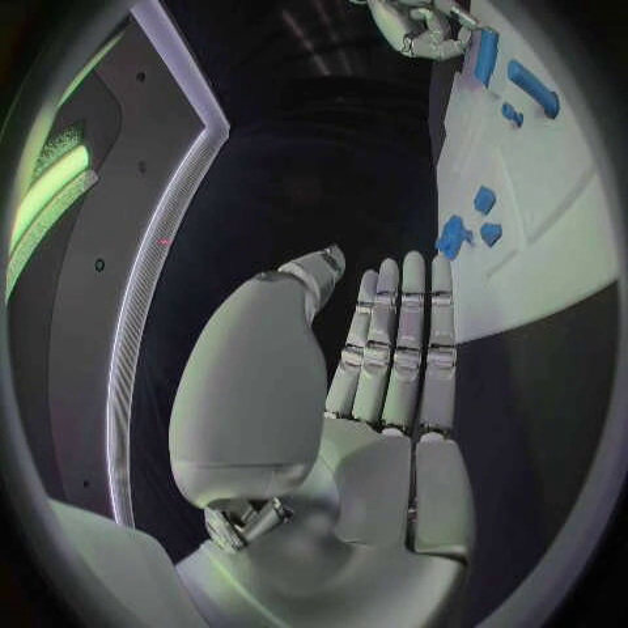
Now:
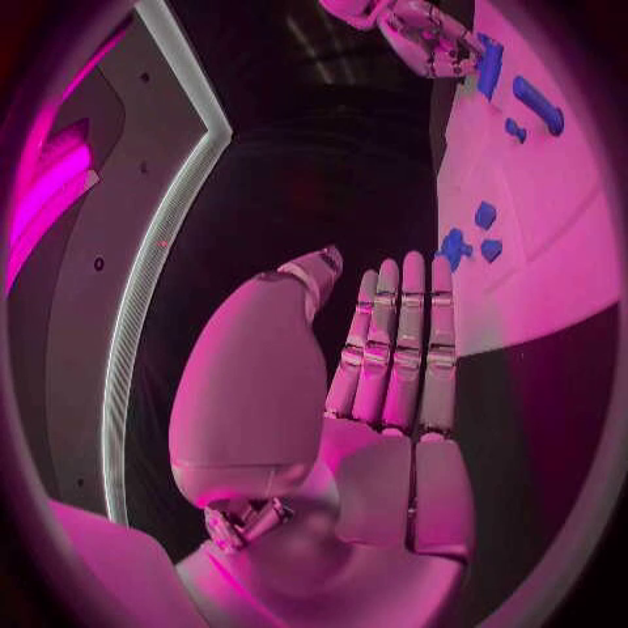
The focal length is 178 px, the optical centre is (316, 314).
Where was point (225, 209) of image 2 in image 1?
[224, 206]
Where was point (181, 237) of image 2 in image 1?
[181, 235]
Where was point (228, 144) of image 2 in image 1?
[226, 140]
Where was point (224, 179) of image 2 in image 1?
[222, 176]
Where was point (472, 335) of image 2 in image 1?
[473, 320]
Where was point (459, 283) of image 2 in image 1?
[460, 270]
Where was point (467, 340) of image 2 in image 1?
[468, 326]
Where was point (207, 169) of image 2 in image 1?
[205, 166]
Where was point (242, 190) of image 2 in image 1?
[241, 185]
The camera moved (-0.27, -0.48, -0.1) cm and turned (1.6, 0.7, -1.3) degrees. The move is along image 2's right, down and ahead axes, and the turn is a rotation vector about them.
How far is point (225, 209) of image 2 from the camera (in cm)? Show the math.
Match in image 1: (224, 206)
Lens distortion: too large to triangulate
Depth ≈ 104.9 cm
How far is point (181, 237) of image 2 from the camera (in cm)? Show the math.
Match in image 1: (181, 235)
Lens distortion: too large to triangulate
Depth ≈ 115.4 cm
